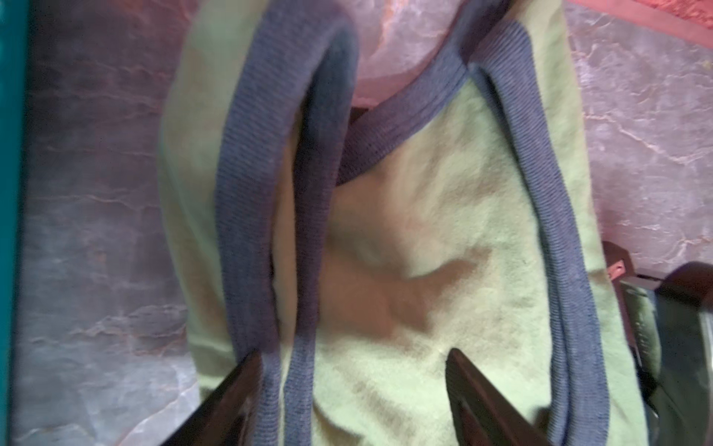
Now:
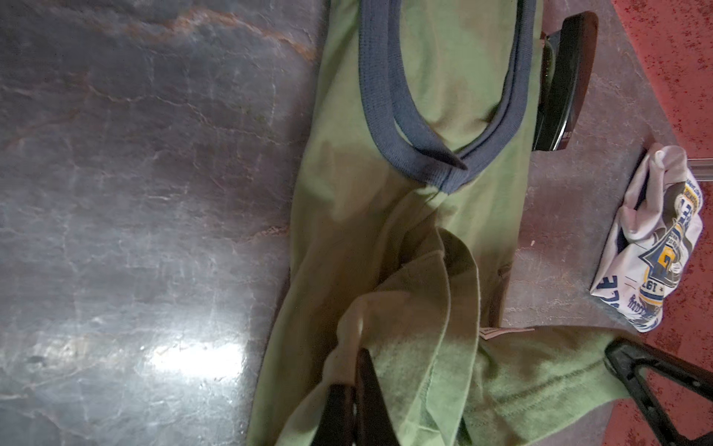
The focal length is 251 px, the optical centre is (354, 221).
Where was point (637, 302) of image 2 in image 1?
out of view
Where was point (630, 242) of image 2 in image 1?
out of view
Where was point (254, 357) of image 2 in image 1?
out of view
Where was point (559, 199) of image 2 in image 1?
out of view
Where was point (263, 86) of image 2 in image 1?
out of view
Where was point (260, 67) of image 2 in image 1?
out of view
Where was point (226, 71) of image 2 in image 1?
out of view
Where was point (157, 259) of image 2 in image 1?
out of view
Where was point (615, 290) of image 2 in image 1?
out of view
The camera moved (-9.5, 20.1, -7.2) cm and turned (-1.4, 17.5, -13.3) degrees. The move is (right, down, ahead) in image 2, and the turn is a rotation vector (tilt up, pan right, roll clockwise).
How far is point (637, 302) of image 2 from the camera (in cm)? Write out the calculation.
In image 1: out of view, so can't triangulate
Estimated depth ≈ 38.2 cm
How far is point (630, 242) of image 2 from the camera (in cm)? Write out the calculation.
In image 1: out of view, so can't triangulate
Estimated depth ≈ 37.0 cm
